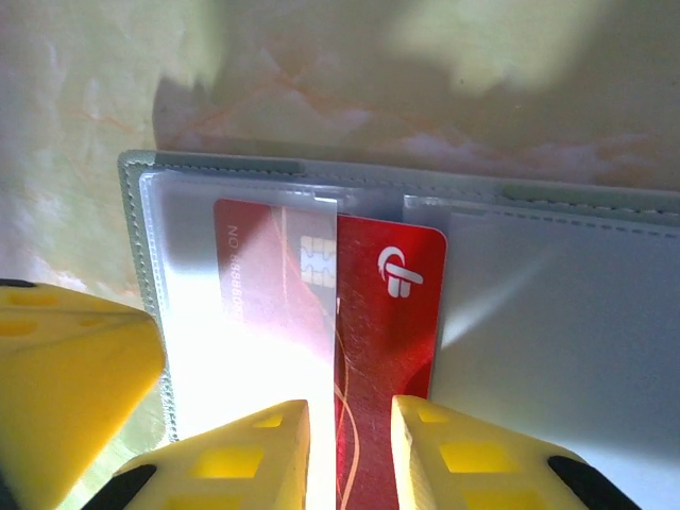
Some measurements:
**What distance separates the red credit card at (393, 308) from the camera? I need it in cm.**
8.7 centimeters

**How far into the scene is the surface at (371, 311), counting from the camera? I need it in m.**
0.090 meters

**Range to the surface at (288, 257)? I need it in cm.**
9.5 centimeters

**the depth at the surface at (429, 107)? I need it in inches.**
3.1 inches

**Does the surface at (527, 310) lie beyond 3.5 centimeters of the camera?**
yes

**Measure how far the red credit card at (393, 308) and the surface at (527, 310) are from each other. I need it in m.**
0.027 meters

